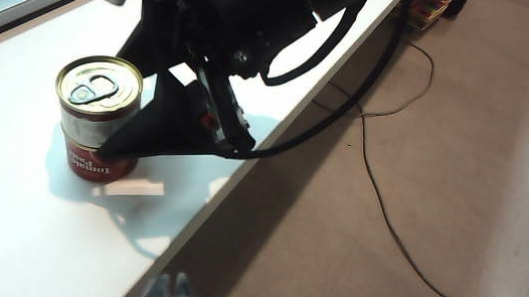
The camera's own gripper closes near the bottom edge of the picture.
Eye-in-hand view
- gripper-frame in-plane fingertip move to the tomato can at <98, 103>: left: 2.6 inches, down: 2.1 inches
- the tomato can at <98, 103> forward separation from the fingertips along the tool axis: 7.2 inches
